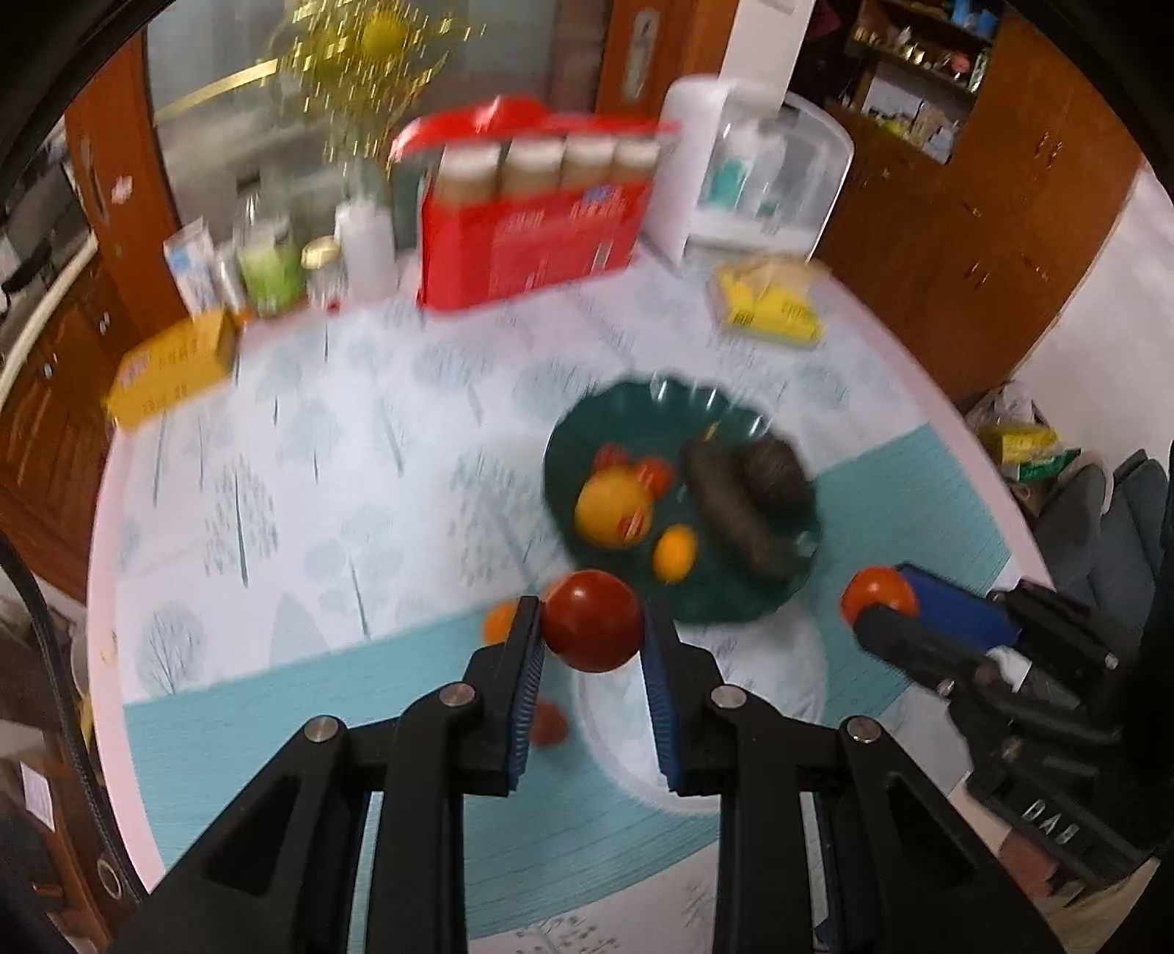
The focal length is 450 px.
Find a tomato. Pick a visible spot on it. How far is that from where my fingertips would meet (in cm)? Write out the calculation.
Where the fingertips would meet: at (583, 615), depth ≈ 13.1 cm
Tomato: at (593, 621), depth ≈ 11.0 cm
Ahead = object depth - fingertip depth = 11.0 - 13.1 = -2.1 cm
Right of the fingertips ≈ 0.2 cm
Down from the fingertips ≈ -0.4 cm
Distance = √(ahead² + right² + down²) = √((-2.1)² + 0.2² + (-0.4)²) = 2.1 cm
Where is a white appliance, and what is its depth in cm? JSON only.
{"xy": [825, 157], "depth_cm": 42.7}
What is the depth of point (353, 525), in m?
0.33
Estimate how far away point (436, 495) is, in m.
0.35
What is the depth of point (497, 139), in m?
0.32
